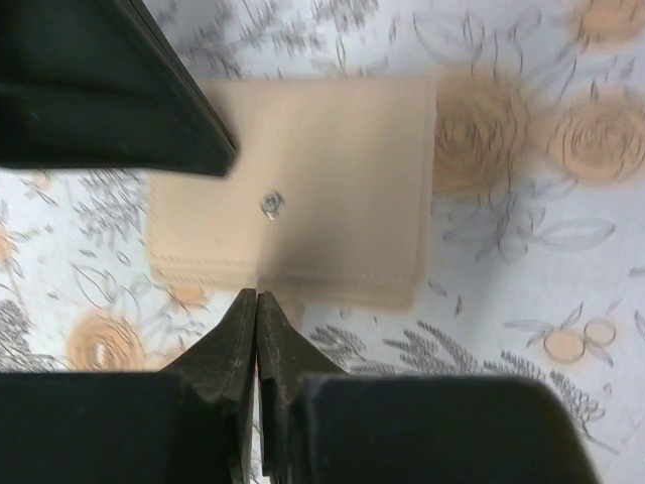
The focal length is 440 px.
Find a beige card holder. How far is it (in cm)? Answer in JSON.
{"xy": [334, 135], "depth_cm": 14.5}
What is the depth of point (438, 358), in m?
0.154
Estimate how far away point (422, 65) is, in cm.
15.3
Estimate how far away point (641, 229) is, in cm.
13.5
